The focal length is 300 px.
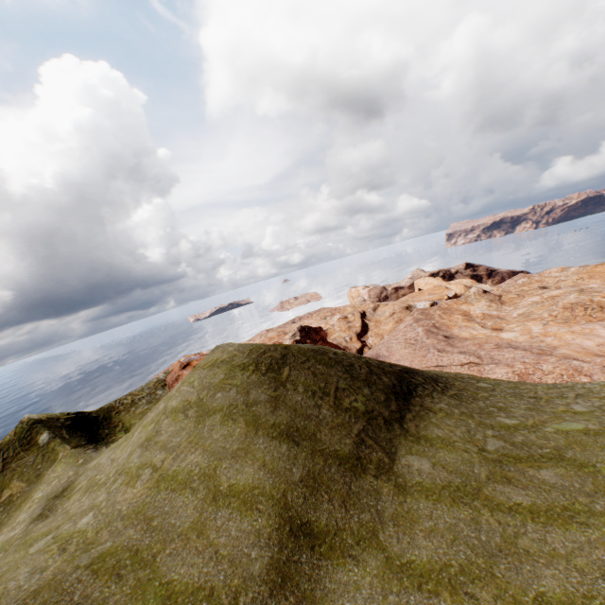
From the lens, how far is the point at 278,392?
1526 centimetres

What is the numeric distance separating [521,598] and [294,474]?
6936 mm

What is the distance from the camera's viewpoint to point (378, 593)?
7.98 metres

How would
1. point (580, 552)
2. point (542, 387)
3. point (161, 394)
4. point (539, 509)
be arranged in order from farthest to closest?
point (161, 394), point (542, 387), point (539, 509), point (580, 552)

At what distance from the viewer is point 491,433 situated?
14422mm

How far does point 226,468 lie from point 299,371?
6.33 m

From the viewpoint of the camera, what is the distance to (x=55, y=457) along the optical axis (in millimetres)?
23906

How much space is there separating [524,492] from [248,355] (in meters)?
13.7

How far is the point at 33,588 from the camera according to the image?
8789 millimetres

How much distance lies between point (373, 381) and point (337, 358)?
300 cm

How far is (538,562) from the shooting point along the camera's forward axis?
805 centimetres

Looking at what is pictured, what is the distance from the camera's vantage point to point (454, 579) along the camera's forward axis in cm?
801

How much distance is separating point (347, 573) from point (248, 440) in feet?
19.1

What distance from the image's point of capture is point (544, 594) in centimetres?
728

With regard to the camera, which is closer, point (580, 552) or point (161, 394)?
point (580, 552)

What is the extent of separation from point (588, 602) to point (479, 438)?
7.28 m

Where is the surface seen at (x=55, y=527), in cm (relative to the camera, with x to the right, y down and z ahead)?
(-1018, 925, 1246)

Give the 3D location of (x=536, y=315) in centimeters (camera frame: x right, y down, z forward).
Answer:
(3050, 166, 3944)

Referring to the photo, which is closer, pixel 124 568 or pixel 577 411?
pixel 124 568

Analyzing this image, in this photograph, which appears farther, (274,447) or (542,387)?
(542,387)

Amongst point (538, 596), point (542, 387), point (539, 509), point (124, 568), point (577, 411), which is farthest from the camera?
point (542, 387)

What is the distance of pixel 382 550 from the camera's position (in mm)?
8922

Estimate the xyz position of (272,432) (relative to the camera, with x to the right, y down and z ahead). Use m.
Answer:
(-1.29, 5.63, 13.10)
